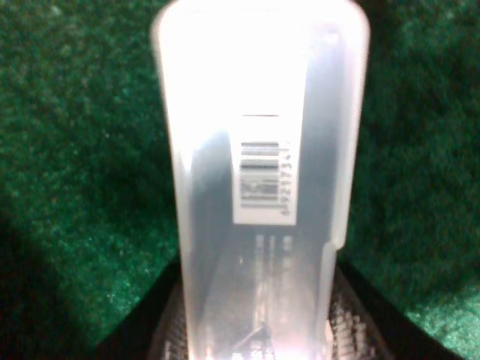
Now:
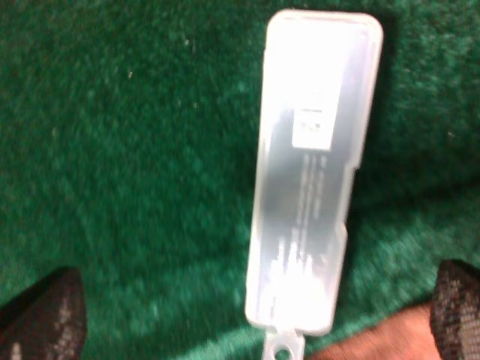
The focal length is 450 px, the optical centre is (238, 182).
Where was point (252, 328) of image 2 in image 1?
out of view
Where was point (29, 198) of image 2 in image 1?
out of view
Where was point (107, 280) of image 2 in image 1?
out of view
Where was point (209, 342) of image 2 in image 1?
out of view
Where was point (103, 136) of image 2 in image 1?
out of view
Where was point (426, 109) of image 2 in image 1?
out of view
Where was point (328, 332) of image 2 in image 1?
out of view
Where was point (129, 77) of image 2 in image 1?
out of view
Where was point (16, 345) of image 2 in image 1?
on the gripper
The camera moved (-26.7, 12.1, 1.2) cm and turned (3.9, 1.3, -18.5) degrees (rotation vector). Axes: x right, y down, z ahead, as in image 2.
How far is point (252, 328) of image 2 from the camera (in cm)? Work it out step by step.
Match in image 1: out of view, so can't triangulate
Depth ≈ 20.9 cm
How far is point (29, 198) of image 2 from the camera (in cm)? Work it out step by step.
Match in image 1: out of view, so can't triangulate
Depth ≈ 20.0 cm
